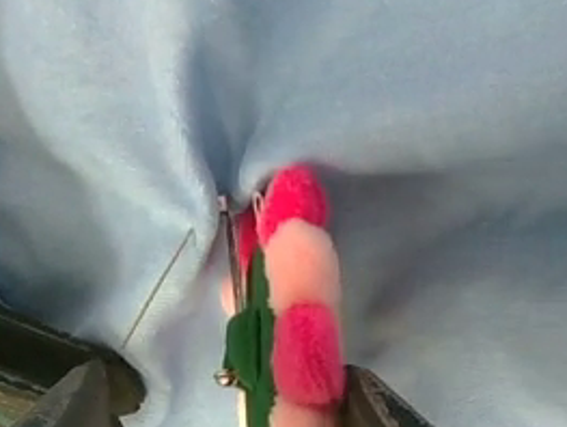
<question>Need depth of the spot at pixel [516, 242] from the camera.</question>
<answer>15.4 centimetres</answer>
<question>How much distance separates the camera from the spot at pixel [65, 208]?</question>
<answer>21.3 centimetres</answer>
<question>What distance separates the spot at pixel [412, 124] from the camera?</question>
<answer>15.2 centimetres</answer>
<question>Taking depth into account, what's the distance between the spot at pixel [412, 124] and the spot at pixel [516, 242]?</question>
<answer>2.8 centimetres</answer>
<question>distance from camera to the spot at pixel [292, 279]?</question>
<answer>14.3 centimetres</answer>
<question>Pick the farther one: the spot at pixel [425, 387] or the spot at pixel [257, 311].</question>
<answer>The spot at pixel [425, 387]</answer>
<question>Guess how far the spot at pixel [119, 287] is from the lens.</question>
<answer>20.9 centimetres</answer>
